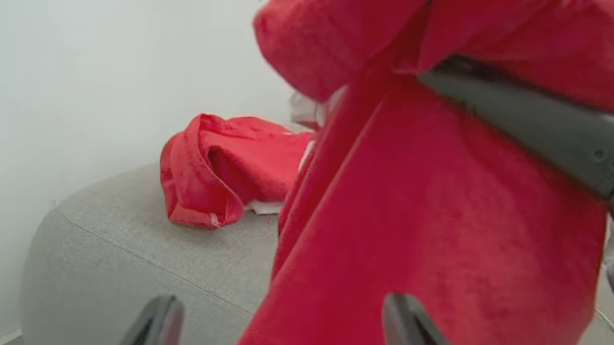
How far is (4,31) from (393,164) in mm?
566

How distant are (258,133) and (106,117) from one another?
279 millimetres

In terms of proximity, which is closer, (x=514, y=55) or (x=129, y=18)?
(x=514, y=55)

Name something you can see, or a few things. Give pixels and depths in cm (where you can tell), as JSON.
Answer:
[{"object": "held clothing", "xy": [432, 288]}, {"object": "seat", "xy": [105, 239], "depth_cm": 49.4}]

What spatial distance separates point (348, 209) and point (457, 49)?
0.061 meters

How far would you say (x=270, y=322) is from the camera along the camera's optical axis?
0.182 m

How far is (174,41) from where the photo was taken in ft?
2.699

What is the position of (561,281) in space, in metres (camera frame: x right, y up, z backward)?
(0.091, -0.039, -0.179)

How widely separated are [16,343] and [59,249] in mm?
287

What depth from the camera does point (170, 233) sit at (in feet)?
1.631

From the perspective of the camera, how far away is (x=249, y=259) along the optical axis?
0.473 meters

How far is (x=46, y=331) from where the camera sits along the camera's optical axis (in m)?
0.518

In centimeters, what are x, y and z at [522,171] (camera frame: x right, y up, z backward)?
(7.3, 0.0, -17.8)

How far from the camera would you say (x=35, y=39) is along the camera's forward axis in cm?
60.9

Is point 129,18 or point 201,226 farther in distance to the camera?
point 129,18

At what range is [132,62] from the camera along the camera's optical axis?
0.760 m

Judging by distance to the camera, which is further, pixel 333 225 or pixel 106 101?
pixel 106 101

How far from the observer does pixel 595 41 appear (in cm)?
16.0
